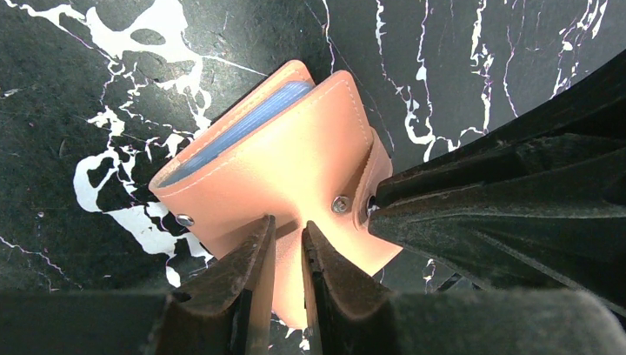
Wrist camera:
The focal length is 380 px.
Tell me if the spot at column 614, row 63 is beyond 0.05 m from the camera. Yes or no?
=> yes
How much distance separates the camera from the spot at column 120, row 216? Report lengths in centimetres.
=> 12.7 cm
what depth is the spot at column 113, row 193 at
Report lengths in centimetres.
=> 12.3 cm
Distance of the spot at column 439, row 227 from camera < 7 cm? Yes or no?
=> no
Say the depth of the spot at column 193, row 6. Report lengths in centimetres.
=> 11.4 cm
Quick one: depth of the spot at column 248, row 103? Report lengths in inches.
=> 5.3 in
